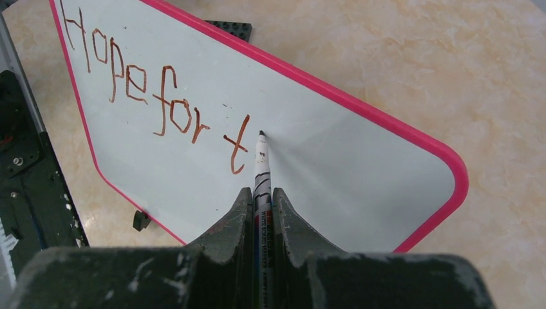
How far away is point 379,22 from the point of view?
1.307ft

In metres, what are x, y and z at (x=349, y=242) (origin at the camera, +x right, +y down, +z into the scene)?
(0.055, 0.062, 0.199)

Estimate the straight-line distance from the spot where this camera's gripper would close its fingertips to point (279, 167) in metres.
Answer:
0.050

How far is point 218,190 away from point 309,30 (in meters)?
0.292

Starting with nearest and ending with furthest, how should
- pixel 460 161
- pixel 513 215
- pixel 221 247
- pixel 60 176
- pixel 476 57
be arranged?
pixel 221 247 < pixel 460 161 < pixel 513 215 < pixel 476 57 < pixel 60 176

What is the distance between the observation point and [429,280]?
0.104 feet

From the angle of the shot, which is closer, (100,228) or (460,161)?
(460,161)

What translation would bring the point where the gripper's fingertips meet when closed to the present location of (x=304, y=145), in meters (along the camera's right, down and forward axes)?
(0.024, -0.027, 0.028)

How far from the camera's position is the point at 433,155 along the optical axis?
138 millimetres

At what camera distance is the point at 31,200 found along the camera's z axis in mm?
441

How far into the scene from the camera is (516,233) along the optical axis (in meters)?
0.315

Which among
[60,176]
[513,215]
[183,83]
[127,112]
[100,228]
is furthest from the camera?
[60,176]

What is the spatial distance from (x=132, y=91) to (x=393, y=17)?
362 millimetres

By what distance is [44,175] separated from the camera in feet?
1.471

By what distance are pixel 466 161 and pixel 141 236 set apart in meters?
0.445

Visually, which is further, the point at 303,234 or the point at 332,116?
the point at 332,116

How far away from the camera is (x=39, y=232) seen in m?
0.426

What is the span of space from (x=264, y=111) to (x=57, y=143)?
453 mm

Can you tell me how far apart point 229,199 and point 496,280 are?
312 mm

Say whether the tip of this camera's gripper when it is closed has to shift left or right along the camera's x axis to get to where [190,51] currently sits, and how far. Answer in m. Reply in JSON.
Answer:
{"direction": "left", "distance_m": 0.051}

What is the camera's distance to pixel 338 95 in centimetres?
14.8

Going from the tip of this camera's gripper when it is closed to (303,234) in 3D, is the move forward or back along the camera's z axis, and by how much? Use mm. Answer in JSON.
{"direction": "back", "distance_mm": 64}

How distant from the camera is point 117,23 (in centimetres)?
21.1

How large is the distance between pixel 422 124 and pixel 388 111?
0.147ft

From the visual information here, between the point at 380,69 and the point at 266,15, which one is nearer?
the point at 380,69

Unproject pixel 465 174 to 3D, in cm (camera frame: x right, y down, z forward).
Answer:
(9.5, 0.9, 13.6)

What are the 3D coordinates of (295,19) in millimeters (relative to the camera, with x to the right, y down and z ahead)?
(35, -209, 424)
